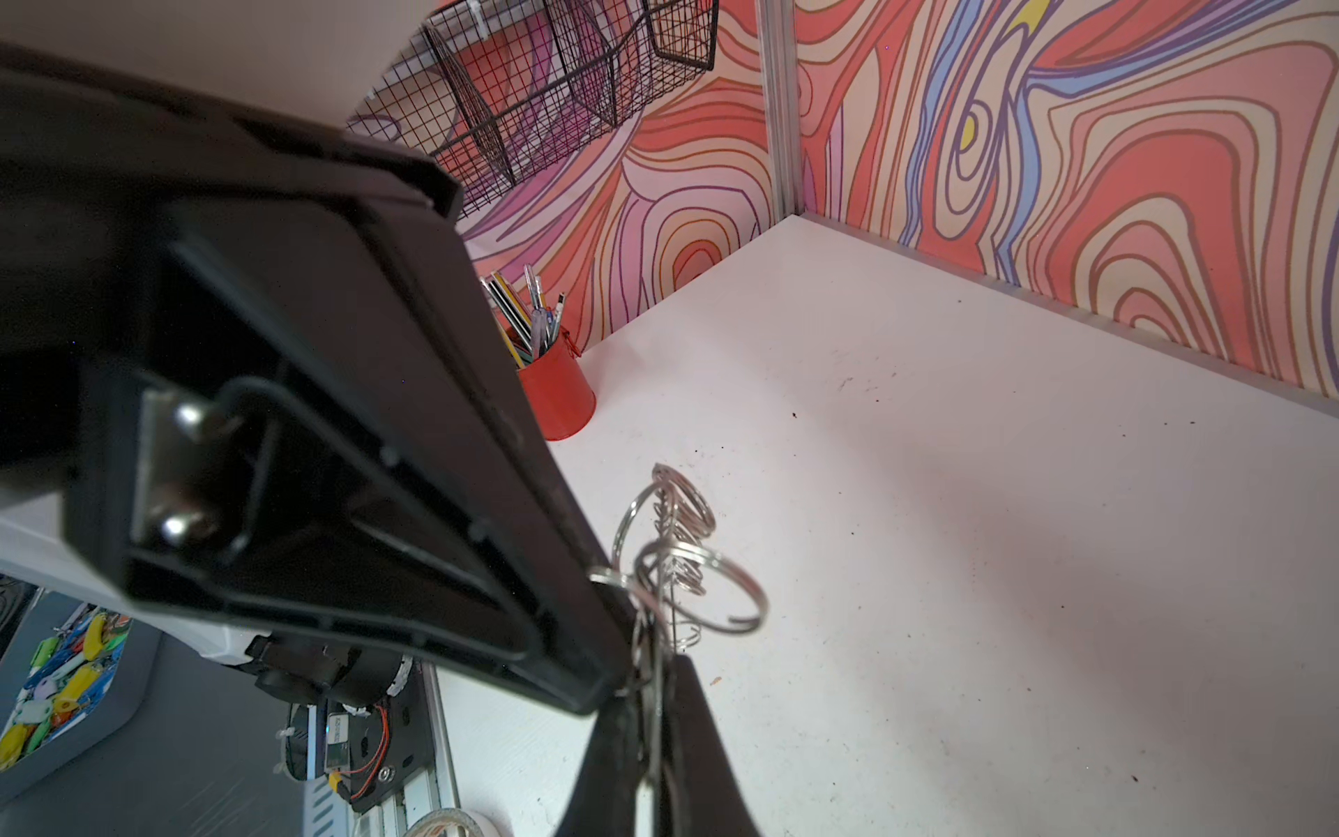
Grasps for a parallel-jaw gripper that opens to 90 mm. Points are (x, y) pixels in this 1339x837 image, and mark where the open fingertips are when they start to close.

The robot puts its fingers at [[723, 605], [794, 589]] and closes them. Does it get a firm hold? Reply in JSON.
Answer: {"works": true}

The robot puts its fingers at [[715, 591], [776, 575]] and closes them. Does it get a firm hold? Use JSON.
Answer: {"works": true}

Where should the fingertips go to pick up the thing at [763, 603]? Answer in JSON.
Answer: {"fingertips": [[737, 602], [780, 594]]}

